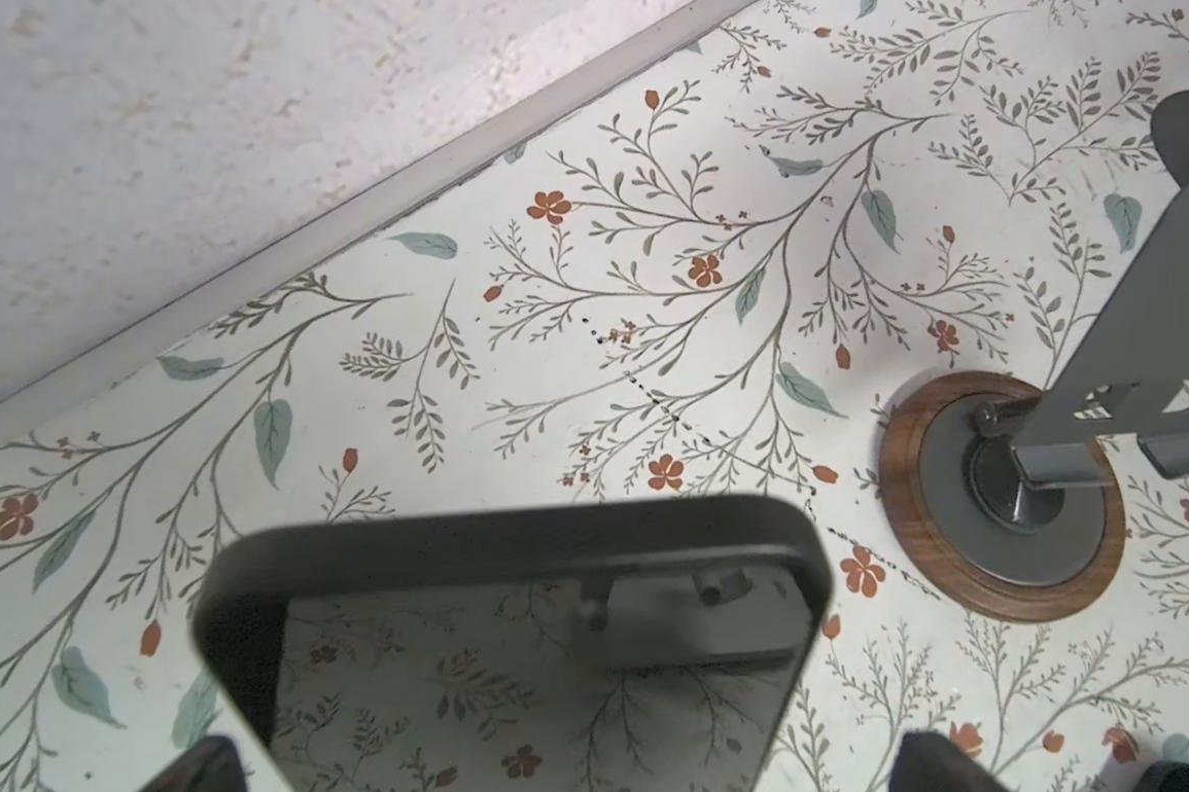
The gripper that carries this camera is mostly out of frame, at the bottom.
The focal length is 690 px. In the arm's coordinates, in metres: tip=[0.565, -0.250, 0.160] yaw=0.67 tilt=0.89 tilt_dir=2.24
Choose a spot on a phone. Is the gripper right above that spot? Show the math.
Phone: at (506, 678)
Spot straight below the gripper: (574, 777)
Gap right in the image: about -0.008 m
Gap up in the image: about 0.010 m
Image right, in the arm's axes = (cos(yaw), sin(yaw)) = (cos(0.67), sin(0.67)) = (0.784, 0.621)
Image up, in the arm's axes = (-sin(yaw), cos(yaw)) = (-0.621, 0.784)
Move = gap right * image right + gap up * image up = -0.008 * (0.784, 0.621) + 0.010 * (-0.621, 0.784) = (-0.012, 0.003) m
Goal = tip + move = (0.565, -0.250) + (-0.012, 0.003) = (0.553, -0.247) m
Distance to move = sqrt((-0.012)^2 + 0.003^2) = 0.012 m
Lined up (within 0.02 m)? 0.012 < 0.02, so yes
